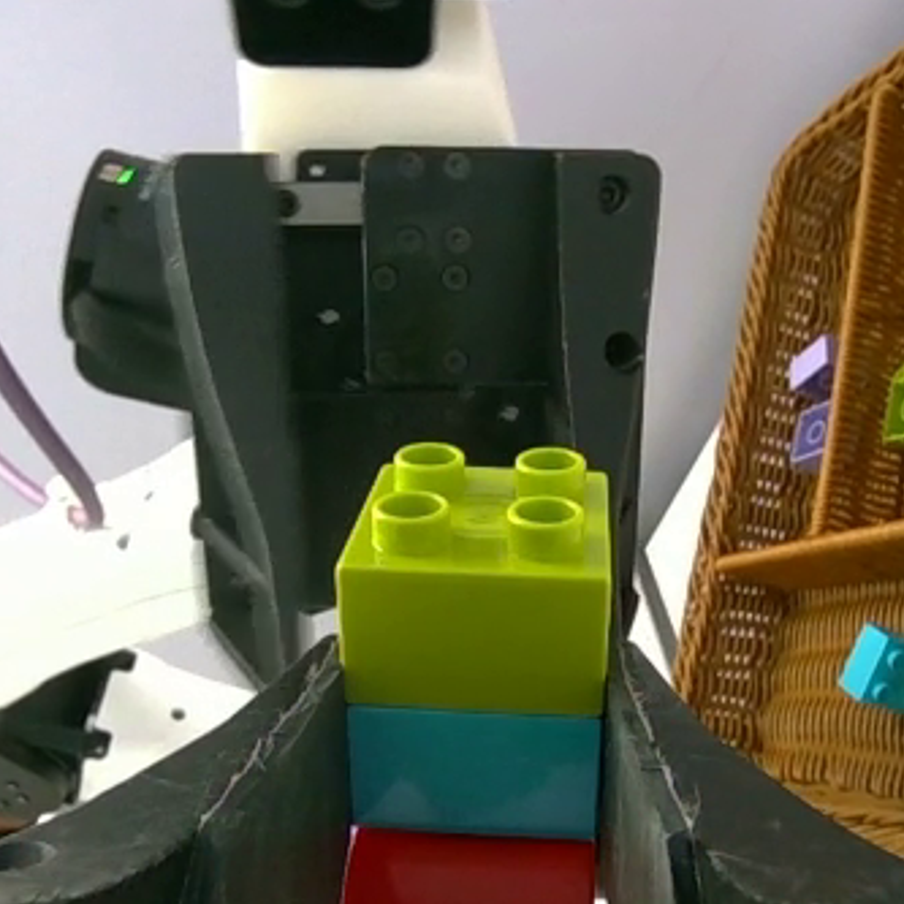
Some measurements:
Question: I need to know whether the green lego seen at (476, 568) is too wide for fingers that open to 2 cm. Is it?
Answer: yes

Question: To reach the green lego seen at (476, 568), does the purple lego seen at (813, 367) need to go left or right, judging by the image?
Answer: left

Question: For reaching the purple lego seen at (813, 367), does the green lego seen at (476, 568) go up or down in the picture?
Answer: up

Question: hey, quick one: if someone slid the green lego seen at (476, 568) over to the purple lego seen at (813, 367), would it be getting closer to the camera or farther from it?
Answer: farther

